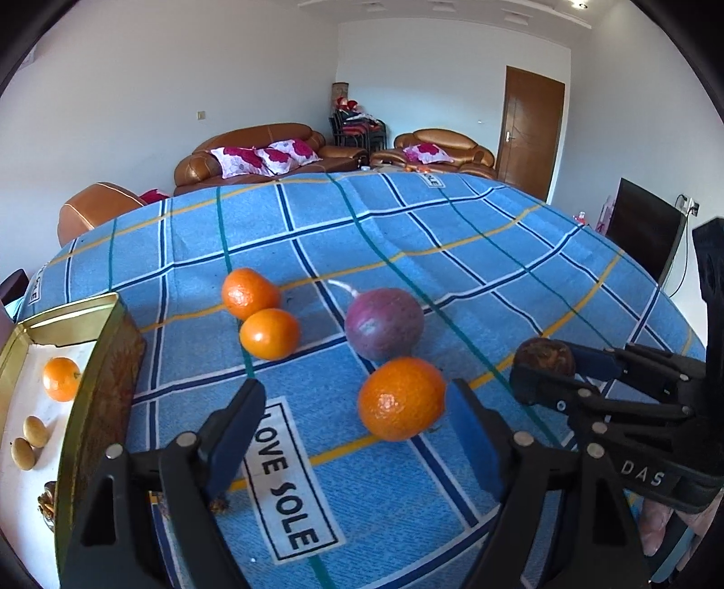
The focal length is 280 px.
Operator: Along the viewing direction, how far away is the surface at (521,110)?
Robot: 258.0cm
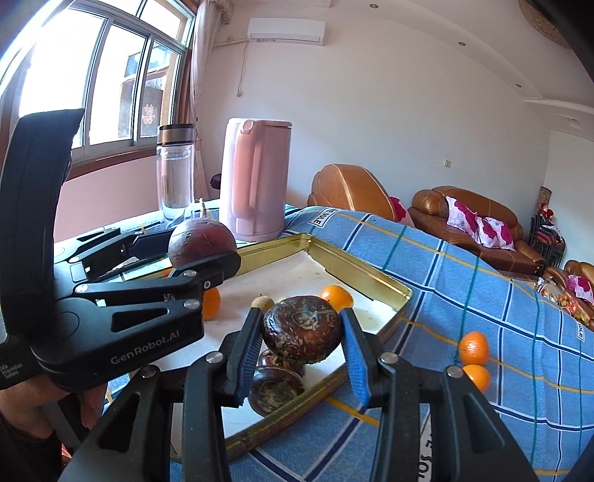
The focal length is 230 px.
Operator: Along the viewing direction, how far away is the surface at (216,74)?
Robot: 178.2cm
